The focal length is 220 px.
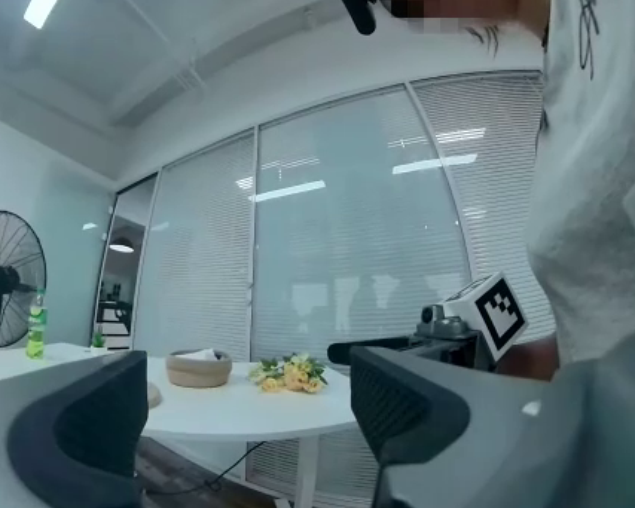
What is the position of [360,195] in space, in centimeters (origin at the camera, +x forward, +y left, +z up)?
(119.0, -23.4, 30.7)

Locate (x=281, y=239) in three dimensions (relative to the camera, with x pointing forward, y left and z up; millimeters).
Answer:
(1243, 197, 79)

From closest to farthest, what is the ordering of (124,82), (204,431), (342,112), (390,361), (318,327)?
(390,361)
(204,431)
(318,327)
(342,112)
(124,82)

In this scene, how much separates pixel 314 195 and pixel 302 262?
0.389 metres

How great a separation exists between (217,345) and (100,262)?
1.942 meters

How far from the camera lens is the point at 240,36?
1.589 metres

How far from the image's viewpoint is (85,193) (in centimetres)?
156.0

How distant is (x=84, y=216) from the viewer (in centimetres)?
155.3

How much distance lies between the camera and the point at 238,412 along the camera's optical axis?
0.433 metres

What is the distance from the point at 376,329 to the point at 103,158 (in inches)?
130.62

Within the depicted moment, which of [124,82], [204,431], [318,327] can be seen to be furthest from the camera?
[124,82]

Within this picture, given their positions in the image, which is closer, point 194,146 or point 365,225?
point 365,225

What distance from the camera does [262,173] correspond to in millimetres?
1394

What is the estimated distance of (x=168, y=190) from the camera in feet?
5.364

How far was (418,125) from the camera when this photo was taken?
119.9cm

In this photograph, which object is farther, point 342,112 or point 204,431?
point 342,112

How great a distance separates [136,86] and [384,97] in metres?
2.561

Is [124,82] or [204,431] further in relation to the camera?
[124,82]

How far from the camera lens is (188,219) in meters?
1.482

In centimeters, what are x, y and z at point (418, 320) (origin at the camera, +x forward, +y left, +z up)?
(98.9, -45.5, -29.1)

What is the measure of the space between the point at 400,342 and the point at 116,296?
2423 millimetres

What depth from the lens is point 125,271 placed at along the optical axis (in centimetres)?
162.3

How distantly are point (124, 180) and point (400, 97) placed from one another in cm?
287.8
